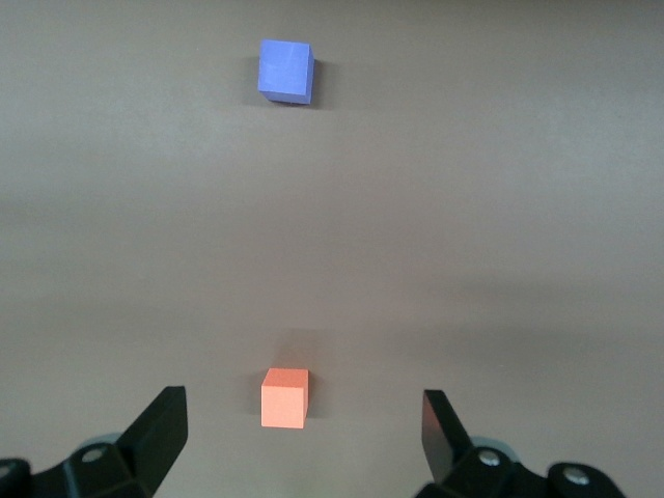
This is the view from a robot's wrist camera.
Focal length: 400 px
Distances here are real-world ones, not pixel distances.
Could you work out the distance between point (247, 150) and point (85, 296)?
~33.5 centimetres
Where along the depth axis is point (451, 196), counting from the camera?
Somewhere near 56.4 centimetres.
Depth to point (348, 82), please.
I'd estimate 54.3 centimetres.
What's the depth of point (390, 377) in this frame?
About 61.3 centimetres.
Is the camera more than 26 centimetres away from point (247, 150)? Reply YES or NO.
YES
